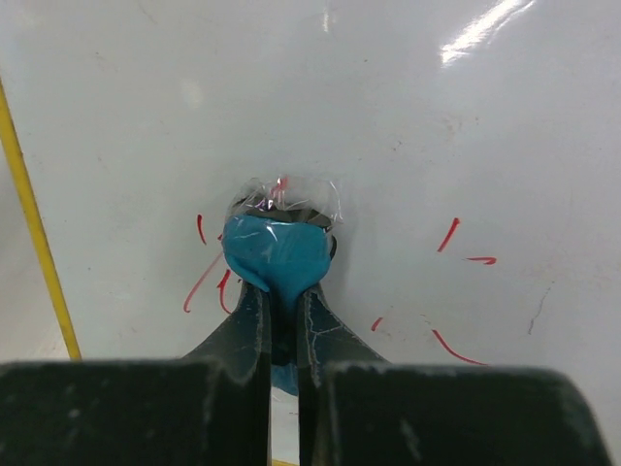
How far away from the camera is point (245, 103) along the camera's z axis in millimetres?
122

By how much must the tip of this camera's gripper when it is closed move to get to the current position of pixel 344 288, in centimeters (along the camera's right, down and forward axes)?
(2.1, 0.3, 0.7)

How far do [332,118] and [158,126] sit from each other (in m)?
0.05

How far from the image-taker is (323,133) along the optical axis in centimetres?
12.5

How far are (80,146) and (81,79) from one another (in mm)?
23

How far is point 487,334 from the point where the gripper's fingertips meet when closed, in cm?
8.0

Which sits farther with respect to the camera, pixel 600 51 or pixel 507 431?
pixel 600 51

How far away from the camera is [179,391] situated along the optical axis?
0.108 feet

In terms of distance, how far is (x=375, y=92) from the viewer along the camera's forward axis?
117 mm

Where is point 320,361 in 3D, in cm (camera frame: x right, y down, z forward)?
(0.2, 2.3, 7.6)

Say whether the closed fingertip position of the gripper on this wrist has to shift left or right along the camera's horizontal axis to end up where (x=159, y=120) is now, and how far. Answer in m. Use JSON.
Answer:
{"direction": "left", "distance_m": 0.038}

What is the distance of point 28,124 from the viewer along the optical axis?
13.3cm

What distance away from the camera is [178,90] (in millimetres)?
122

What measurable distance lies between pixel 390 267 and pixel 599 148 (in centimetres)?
7.0

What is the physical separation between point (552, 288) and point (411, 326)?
0.165 feet

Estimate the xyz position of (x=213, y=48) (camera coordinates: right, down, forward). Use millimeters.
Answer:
(-27, -51, 115)

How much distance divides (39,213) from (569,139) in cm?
17.9

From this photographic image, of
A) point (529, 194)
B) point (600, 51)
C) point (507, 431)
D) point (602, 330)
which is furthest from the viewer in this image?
point (602, 330)

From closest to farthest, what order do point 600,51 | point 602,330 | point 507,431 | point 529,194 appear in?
1. point 507,431
2. point 600,51
3. point 529,194
4. point 602,330

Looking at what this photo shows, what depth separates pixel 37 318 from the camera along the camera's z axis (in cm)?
25.7

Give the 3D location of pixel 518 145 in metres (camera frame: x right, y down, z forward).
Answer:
(0.059, -0.025, 0.122)

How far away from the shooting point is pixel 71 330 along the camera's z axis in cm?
18.8

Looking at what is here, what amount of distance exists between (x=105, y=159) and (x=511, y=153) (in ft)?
0.42

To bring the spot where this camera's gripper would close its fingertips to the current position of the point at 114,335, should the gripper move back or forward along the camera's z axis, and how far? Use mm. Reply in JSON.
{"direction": "forward", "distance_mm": 36}

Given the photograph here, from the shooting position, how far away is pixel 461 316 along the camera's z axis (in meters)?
0.16

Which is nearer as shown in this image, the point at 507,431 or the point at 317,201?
the point at 507,431

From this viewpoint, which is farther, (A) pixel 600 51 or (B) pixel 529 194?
(B) pixel 529 194
